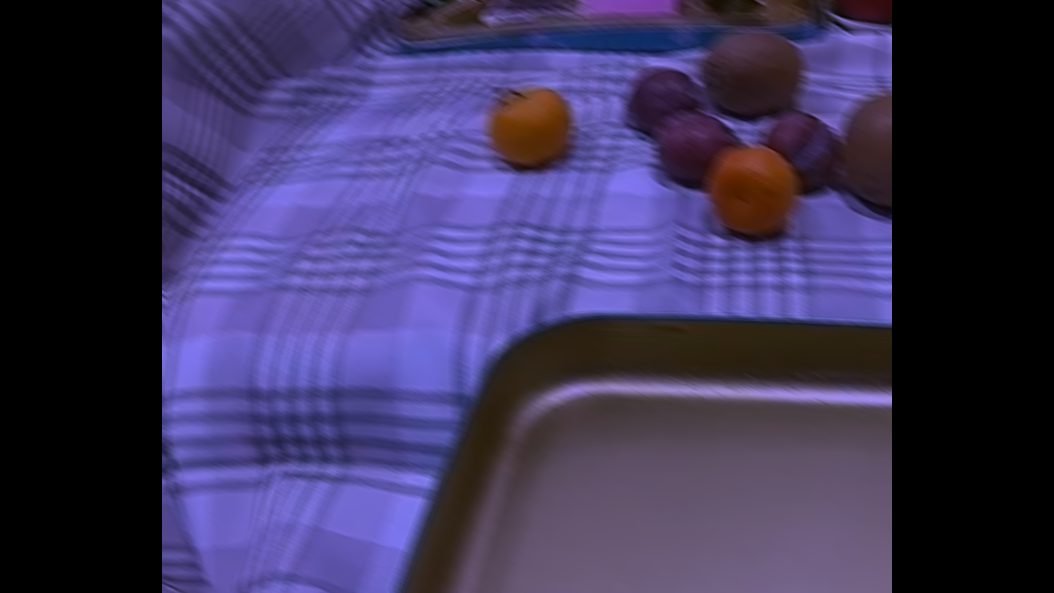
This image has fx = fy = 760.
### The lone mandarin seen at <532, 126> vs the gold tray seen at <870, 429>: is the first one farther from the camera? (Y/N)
Y

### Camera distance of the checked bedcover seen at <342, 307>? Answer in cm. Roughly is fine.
34 cm

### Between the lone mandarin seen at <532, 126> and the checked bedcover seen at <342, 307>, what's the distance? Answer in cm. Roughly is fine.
13 cm

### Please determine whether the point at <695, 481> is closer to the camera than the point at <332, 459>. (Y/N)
Y

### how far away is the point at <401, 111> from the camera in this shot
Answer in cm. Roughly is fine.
48 cm

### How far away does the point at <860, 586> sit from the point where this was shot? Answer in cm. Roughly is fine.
21 cm

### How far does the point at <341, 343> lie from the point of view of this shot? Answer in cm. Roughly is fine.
32 cm

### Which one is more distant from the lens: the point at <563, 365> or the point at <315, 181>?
The point at <315, 181>

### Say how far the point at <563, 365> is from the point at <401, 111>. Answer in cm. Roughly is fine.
25 cm

